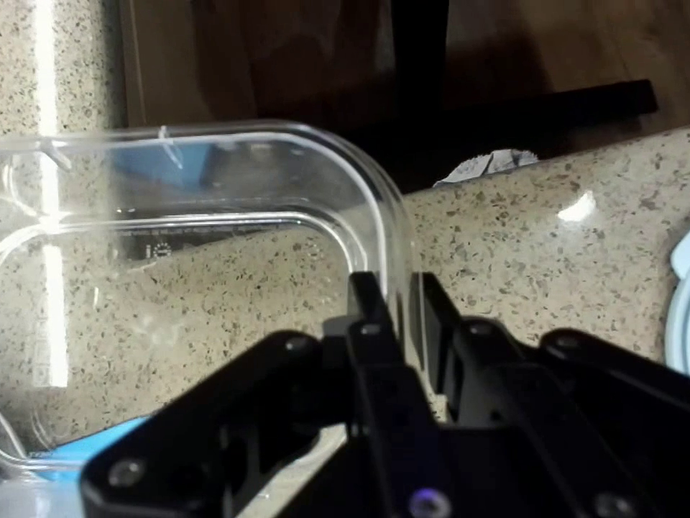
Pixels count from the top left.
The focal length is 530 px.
Relative to the camera, the speckled countertop at (522, 266) sits at a depth of 33.1 centimeters.
Measured point to point, the speckled countertop at (522, 266) and the surface at (496, 370) are 23.5 centimeters apart.
Between the surface at (152, 323) and the surface at (497, 73), the one lying at greater depth is the surface at (497, 73).
